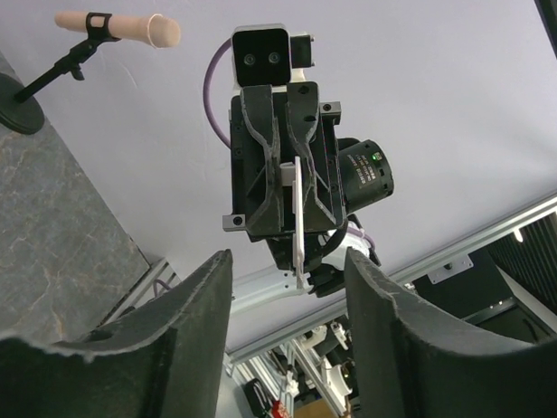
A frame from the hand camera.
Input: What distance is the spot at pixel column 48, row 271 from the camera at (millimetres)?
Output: Around 586 mm.
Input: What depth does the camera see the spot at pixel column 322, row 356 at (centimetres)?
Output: Around 152.2 cm.
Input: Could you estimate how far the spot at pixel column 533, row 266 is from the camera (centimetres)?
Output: Around 459.5 cm.
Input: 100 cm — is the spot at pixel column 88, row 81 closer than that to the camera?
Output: Yes.
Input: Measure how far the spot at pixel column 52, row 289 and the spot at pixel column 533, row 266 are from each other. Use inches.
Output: Around 209.5 in.
